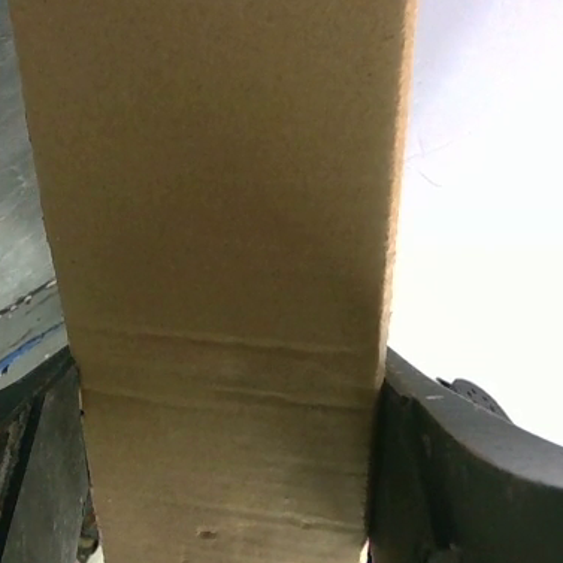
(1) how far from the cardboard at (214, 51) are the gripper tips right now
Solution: 3.4 in from the fingertips.
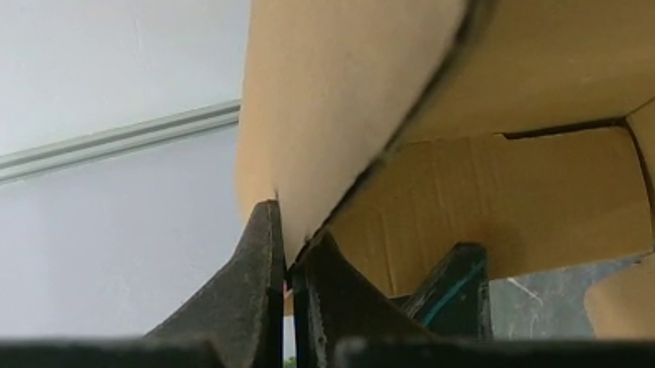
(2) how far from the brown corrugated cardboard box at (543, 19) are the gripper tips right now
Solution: 4.2 in from the fingertips.
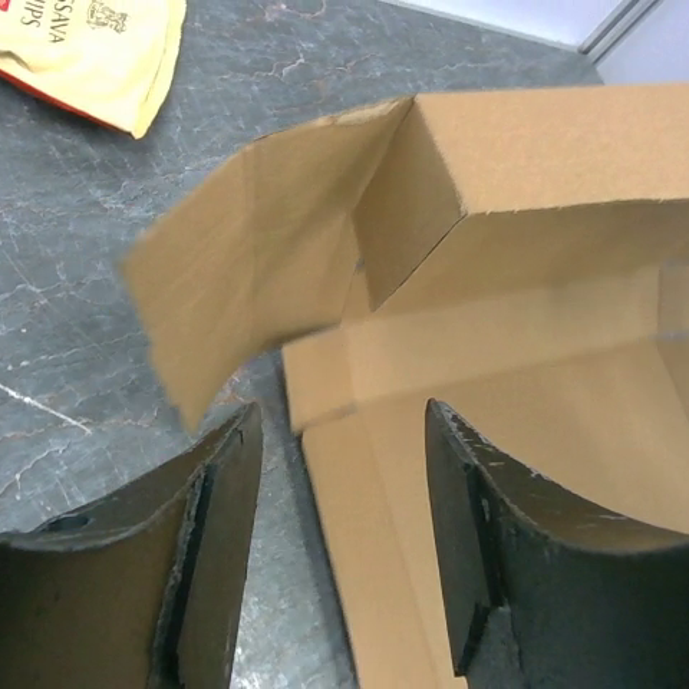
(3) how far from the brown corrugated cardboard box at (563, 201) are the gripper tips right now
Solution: 4.3 in from the fingertips.
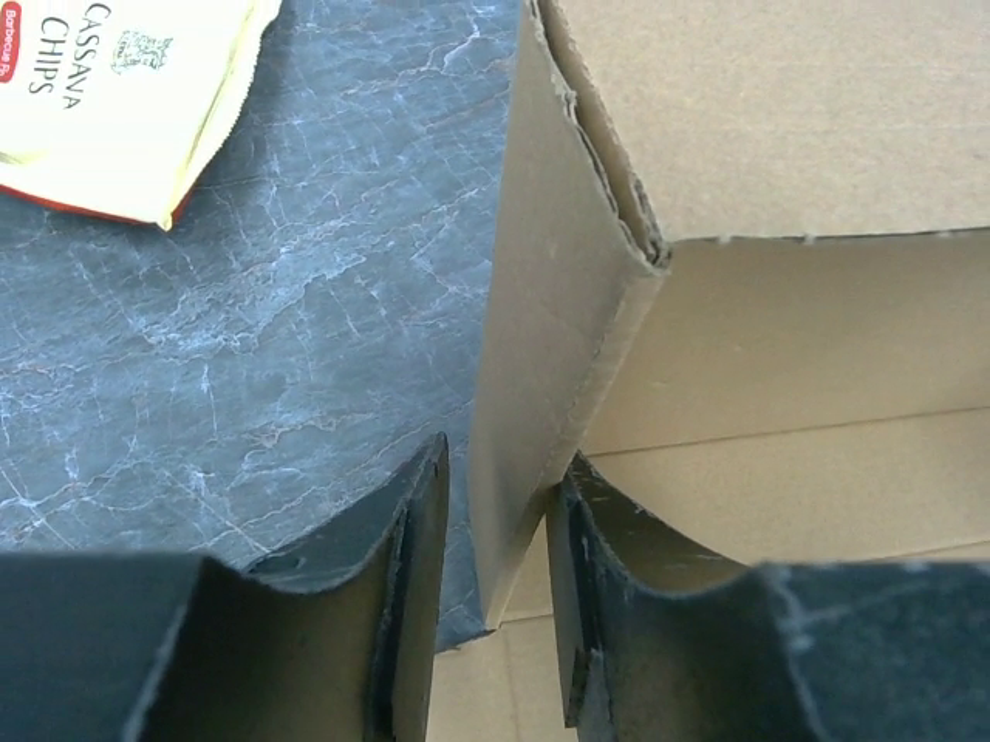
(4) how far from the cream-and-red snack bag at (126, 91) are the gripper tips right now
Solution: 9.6 in from the fingertips.
